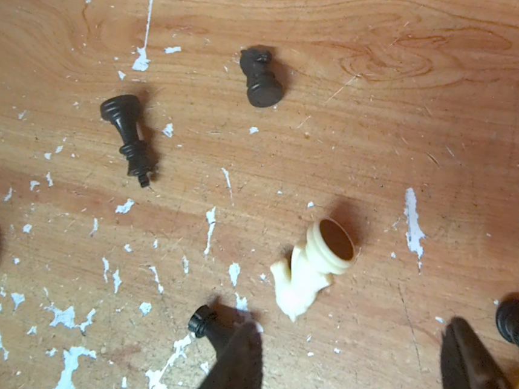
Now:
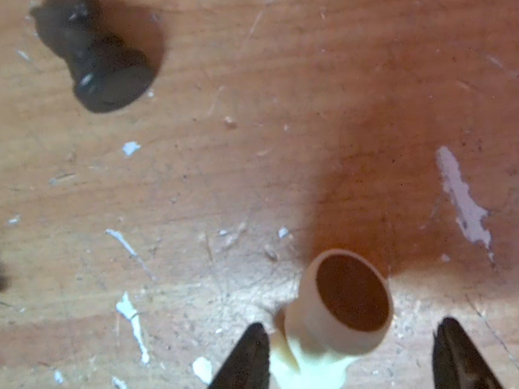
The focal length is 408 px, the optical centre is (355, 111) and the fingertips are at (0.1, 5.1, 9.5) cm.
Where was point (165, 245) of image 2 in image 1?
[247, 188]
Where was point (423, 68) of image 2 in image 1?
[412, 142]
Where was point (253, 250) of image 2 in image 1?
[291, 208]
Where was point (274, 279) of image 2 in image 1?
[295, 230]
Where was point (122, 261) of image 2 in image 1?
[221, 188]
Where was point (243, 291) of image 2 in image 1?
[276, 230]
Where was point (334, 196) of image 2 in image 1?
[344, 194]
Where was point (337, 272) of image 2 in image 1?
[332, 229]
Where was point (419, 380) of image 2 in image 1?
[354, 332]
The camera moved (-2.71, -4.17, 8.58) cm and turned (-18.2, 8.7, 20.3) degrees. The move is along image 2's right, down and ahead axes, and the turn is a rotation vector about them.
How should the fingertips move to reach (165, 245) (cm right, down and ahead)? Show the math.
In image 1: (247, 188)
Lens distortion: small
Without the rotation = (247, 188) rotated by (18.2, -8.7, -20.3) degrees = (194, 105)
Parallax in y = 105 − 245 = -140 px
Pixels from centre = 105 − 111 = -6 px
Depth = (focal length × move down − pixels from centre × move ahead) / parallax = (408 × (-4.17) − (-6) × 8.58) / (-140) = (-1701.36 − (-51.48)) / (-140) = -1649.88 / (-140) = 11.8 cm
Right of the camera ≈ -5.5 cm
Down from the camera ≈ 3.6 cm
Offset = (right, down, depth) − fingertips = (-5.5, 3.6, 11.8) − (0.1, 5.1, 9.5) = (-5.6, -1.5, 2.3) cm
Between the fingers? no
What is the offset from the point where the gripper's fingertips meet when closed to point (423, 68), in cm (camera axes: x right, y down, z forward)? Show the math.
In image 1: (412, 142)
Lens distortion: small
Without the rotation = (412, 142) rotated by (18.2, -8.7, -20.3) degrees = (335, 2)
Parallax in x = 335 − 423 = -88 px
Pixels from centre = 335 − 355 = -20 px
Depth = (focal length × move right − pixels from centre × move ahead) / parallax = (408 × (-2.71) − (-20) × 8.58) / (-88) = (-1105.68 − (-171.6)) / (-88) = -934.08 / (-88) = 10.6 cm
Right of the camera = (x − centre x) × depth / focal length = (423 − 355) × 10.6 / 408 = 1.8 cm
Down from the camera = (y − centre y) × depth / focal length = (68 − 111) × 10.6 / 408 = -1.1 cm
Offset = (right, down, depth) − fingertips = (1.8, -1.1, 10.6) − (0.1, 5.1, 9.5) = (1.7, -6.2, 1.1) cm
Between the fingers? no
